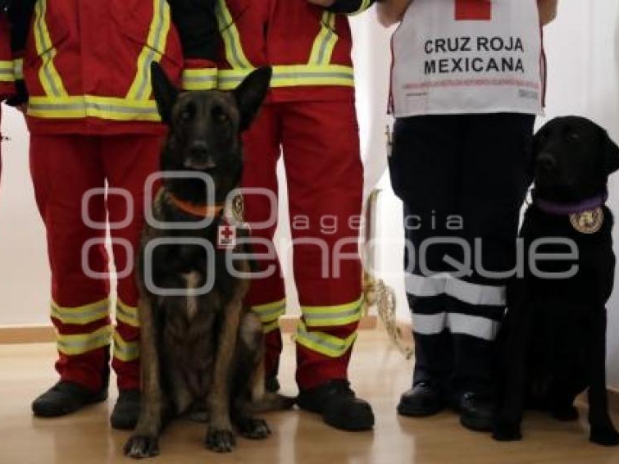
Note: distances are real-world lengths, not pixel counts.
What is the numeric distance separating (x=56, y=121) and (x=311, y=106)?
729mm

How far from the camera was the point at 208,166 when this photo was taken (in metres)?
1.86

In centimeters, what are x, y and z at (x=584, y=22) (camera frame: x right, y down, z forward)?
(97, -74, 255)

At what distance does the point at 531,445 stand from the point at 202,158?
1.19m

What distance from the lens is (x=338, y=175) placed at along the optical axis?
2144 mm

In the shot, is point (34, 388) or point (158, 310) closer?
point (158, 310)

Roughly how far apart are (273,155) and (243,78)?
0.85ft

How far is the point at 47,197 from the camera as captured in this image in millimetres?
2145

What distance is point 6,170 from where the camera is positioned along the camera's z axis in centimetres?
343

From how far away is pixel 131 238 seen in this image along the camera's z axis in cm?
213

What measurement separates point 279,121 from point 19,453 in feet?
3.88

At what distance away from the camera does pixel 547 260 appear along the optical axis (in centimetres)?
207

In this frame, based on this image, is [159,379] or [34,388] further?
[34,388]

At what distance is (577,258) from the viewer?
201 cm

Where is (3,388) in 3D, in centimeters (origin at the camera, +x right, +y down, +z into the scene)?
(-109, 56, 259)

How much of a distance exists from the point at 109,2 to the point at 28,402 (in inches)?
51.6

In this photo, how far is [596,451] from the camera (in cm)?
196

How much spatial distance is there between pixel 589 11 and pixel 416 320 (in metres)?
1.25

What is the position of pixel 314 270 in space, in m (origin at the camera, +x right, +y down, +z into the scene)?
(0.01, 0.12, 2.19)

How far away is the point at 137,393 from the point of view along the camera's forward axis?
2.14 m
